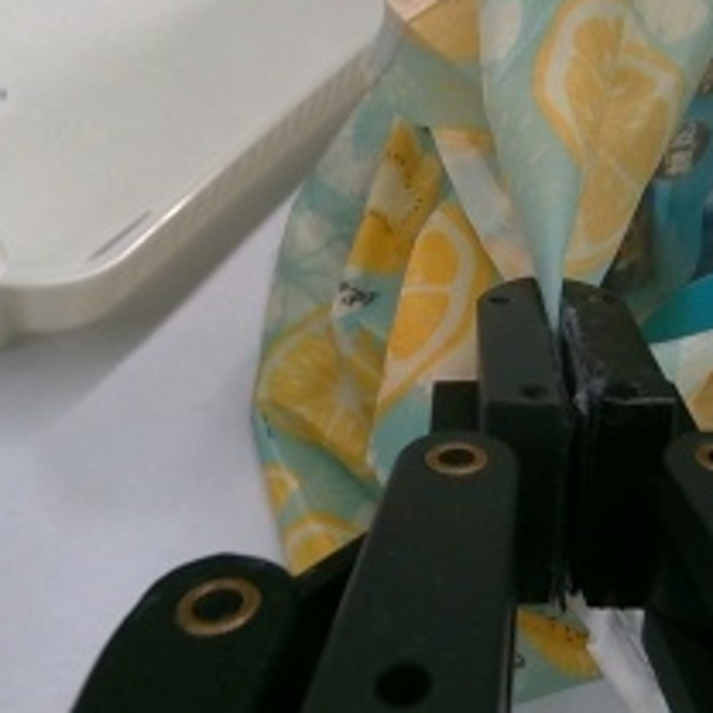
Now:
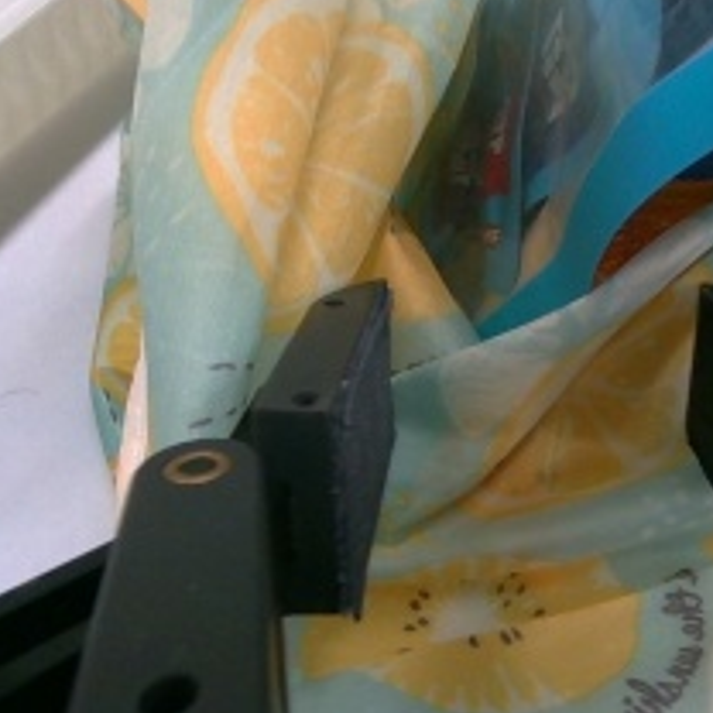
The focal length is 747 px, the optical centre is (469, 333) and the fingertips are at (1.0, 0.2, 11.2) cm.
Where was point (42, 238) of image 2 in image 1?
[219, 295]
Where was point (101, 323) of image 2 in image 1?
[262, 362]
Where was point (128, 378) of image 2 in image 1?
[284, 408]
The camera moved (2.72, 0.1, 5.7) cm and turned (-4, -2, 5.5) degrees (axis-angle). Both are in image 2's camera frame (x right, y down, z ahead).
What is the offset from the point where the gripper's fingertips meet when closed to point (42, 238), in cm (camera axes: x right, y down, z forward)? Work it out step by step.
Same point in image 1: (219, 295)
Lens distortion: small
With the camera's turn undone = (219, 295) rotated by (4, 2, -5.5) degrees = (242, 266)
Shift in x = 242 - 42 = 200 px
Pixels from centre = 242 - 469 = -227 px
Depth = (focal length * move right - pixels from centre * move ahead) / shift = (747 * 2.72 - (-227) * 5.7) / 200 = (2031.84 - (-1293.9)) / 200 = 3325.74 / 200 = 16.6 cm
Right of the camera = (x - centre x) * depth / focal length = (42 - 469) * 16.6 / 747 = -9.5 cm
Down from the camera = (y - centre y) * depth / focal length = (238 - 333) * 16.6 / 747 = -2.1 cm
From the fingertips = (right, down, depth) - fingertips = (-9.5, -2.1, 16.6) - (1.0, 0.2, 11.2) = (-10.5, -2.3, 5.4) cm
Is that point where the fingertips would close? no
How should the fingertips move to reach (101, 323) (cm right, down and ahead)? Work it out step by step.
Same point in image 1: (262, 362)
Lens distortion: small
With the camera's turn undone = (262, 362) rotated by (4, 2, -5.5) degrees = (291, 328)
Shift in x = 291 - 101 = 190 px
Pixels from centre = 291 - 469 = -178 px
Depth = (focal length * move right - pixels from centre * move ahead) / shift = (747 * 2.72 - (-178) * 5.7) / 190 = (2031.84 - (-1014.6)) / 190 = 3046.44 / 190 = 16.0 cm
Right of the camera = (x - centre x) * depth / focal length = (101 - 469) * 16.0 / 747 = -7.9 cm
Down from the camera = (y - centre y) * depth / focal length = (323 - 333) * 16.0 / 747 = -0.2 cm
From the fingertips = (right, down, depth) - fingertips = (-7.9, -0.2, 16.0) - (1.0, 0.2, 11.2) = (-8.9, -0.4, 4.8) cm
Is that point where the fingertips would close? no
